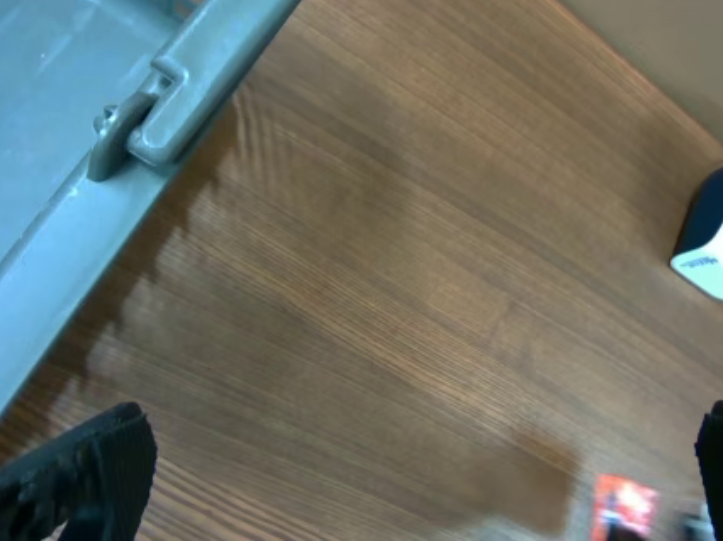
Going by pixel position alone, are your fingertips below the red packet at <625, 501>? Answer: No.
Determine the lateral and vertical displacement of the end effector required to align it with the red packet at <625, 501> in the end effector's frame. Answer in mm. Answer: 161 millimeters to the right / 321 millimeters down.
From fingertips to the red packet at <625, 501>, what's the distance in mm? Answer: 431 millimeters.
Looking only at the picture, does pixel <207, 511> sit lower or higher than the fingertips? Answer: Lower.
